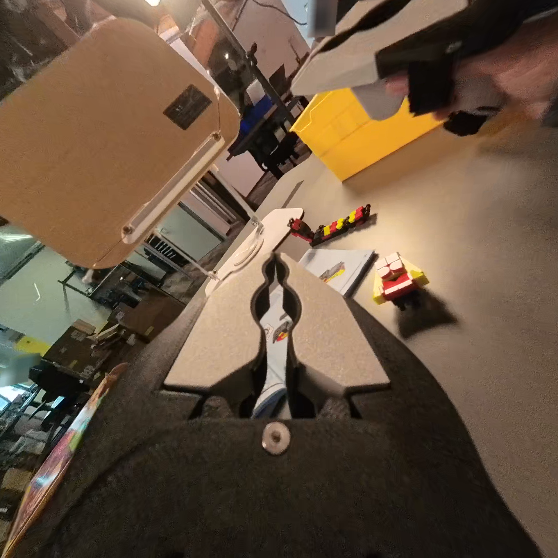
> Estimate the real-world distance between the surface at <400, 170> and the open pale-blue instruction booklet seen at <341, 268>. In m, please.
It's about 0.140m.
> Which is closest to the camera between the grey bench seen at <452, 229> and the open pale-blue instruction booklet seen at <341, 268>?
The grey bench is closest.
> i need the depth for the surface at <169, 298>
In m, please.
It's roughly 2.597m from the lens.
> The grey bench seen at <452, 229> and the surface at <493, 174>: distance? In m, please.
Just about 0.053m.
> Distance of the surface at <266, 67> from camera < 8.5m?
yes
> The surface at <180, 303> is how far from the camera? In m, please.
Roughly 2.631m.
